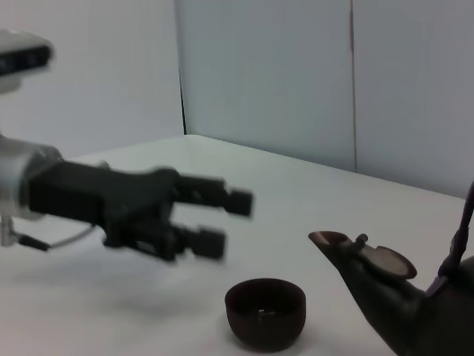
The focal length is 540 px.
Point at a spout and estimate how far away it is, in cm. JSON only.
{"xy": [389, 301], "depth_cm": 24.4}
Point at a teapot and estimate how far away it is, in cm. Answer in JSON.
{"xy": [431, 322], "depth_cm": 22.8}
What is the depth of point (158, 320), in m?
0.387
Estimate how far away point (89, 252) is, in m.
0.514
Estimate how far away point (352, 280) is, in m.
0.256
